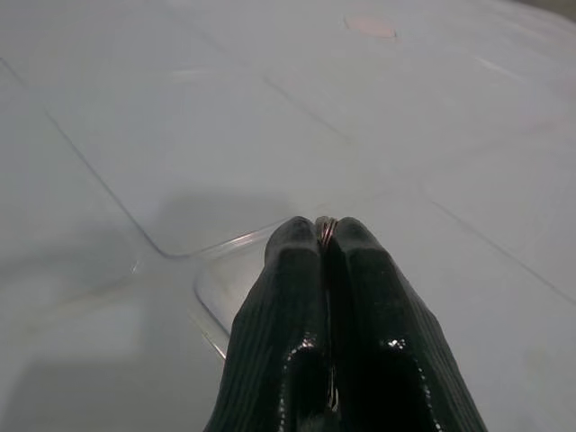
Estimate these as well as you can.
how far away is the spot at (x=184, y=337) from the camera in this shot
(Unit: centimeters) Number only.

10.5

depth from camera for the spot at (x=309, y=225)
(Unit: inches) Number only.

4.0

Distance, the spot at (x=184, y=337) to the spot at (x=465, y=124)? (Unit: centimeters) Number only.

21.8

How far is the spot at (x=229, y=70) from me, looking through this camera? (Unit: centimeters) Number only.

22.4

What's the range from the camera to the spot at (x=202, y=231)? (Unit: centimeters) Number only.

13.3

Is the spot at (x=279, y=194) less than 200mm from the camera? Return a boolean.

True

